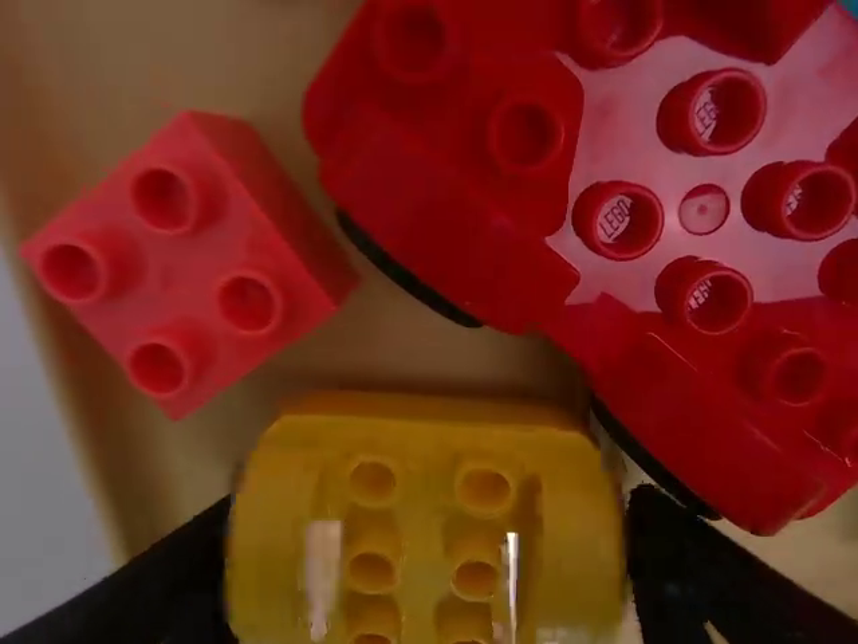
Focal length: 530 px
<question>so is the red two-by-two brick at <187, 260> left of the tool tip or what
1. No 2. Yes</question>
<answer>2</answer>
